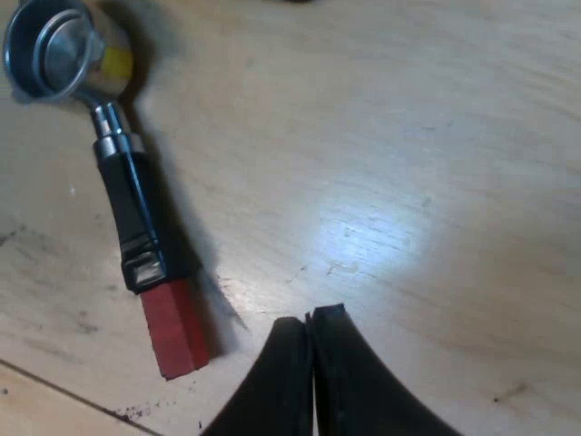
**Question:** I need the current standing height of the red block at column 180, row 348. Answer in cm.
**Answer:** 2.4 cm.

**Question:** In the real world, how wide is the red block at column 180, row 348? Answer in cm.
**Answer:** 2.4 cm.

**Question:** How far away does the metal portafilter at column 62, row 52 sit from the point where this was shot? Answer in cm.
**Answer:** 29.5 cm.

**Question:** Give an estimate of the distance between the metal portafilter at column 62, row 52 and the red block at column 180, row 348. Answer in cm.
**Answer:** 16.7 cm.

